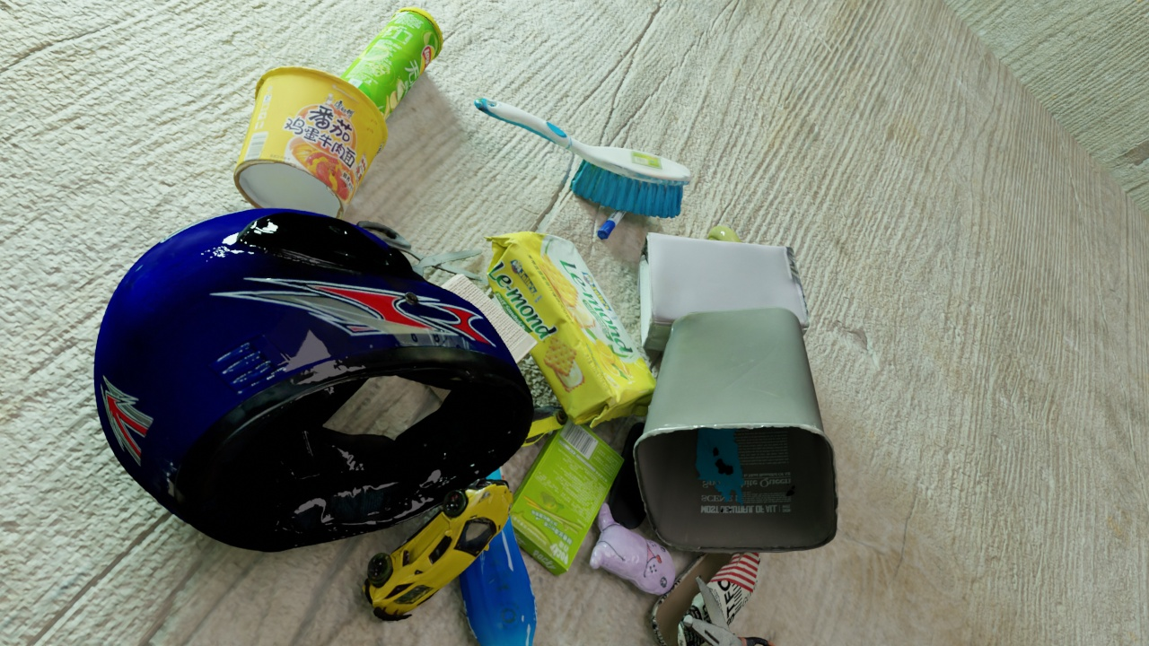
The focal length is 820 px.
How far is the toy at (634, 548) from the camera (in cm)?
87.4
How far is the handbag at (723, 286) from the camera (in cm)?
105.3
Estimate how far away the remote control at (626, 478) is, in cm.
94.0
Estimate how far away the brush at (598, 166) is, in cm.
107.9
